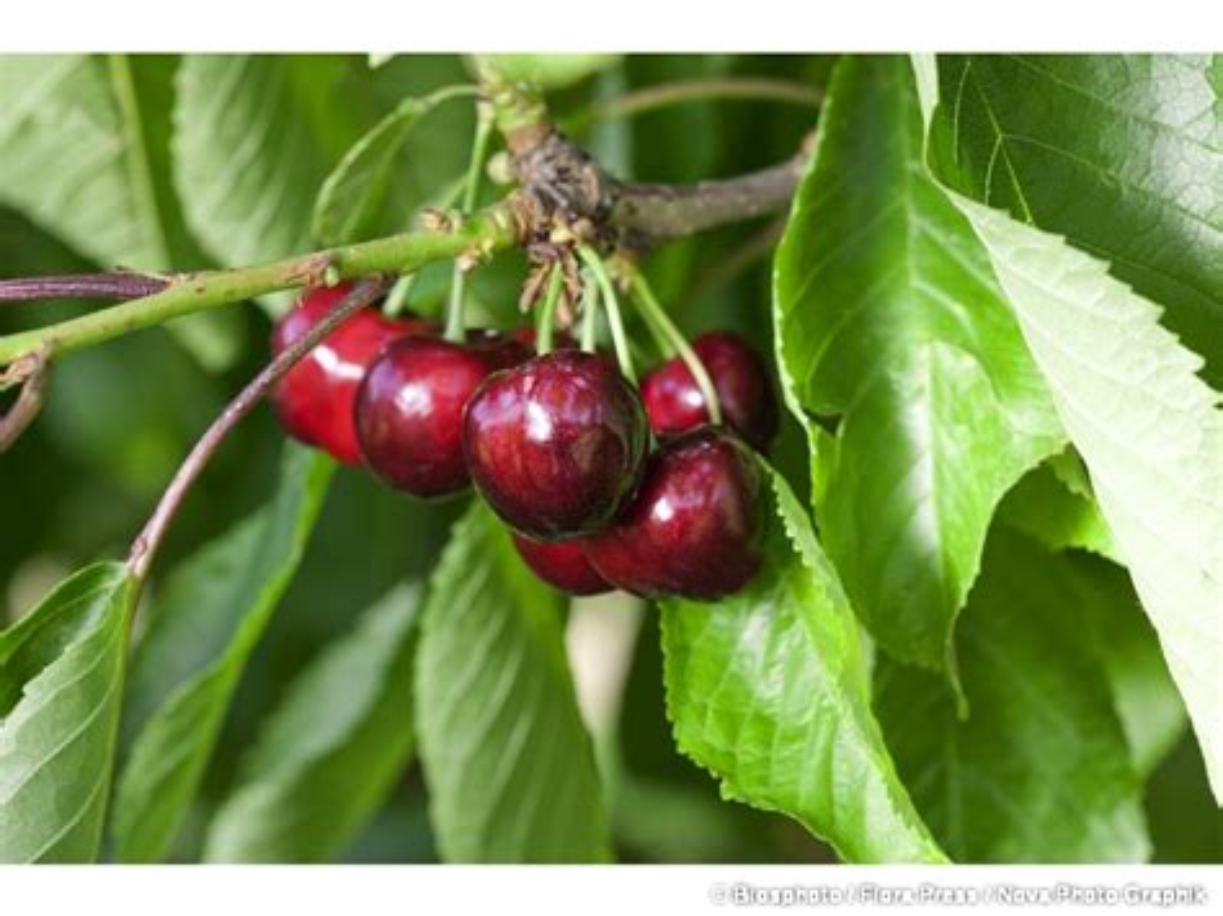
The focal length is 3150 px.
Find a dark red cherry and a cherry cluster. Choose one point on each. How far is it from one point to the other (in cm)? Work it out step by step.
Dark red cherry: pixel (556, 445), depth ≈ 38.6 cm
Cherry cluster: pixel (548, 442), depth ≈ 38.7 cm
Difference across the image ≈ 0.1 cm
Depth difference = 38.7 − 38.6 = 0.1 cm
Straight-line distance = √(difference across the image² + depth difference²) = √(0.1² + 0.1²) = 0.1 cm
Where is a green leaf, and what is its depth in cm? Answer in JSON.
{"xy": [899, 367], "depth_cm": 41.9}
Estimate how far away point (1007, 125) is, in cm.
40.1
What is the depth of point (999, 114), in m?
0.402
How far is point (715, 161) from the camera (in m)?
0.555
